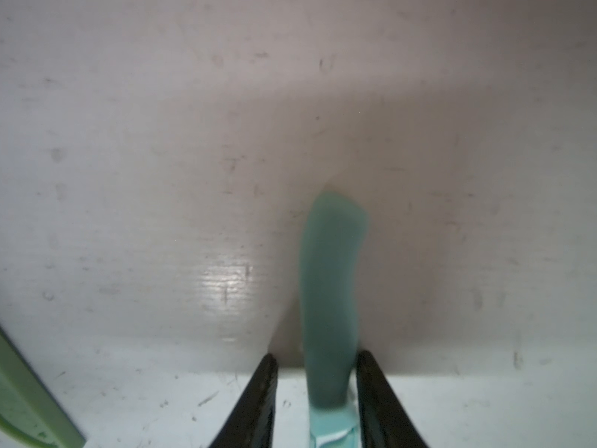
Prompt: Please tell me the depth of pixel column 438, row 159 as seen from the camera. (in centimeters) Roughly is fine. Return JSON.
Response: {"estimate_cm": 7}

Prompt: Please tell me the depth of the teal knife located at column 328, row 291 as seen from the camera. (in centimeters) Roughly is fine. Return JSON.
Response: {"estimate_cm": 8}

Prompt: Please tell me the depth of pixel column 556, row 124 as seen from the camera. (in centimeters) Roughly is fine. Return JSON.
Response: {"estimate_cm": 7}

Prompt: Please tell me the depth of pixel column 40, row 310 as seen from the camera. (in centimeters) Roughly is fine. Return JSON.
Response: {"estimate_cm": 9}

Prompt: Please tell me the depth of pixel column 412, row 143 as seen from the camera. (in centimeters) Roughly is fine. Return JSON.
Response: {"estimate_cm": 7}

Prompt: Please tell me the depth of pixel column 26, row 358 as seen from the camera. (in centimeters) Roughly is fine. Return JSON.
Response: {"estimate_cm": 10}

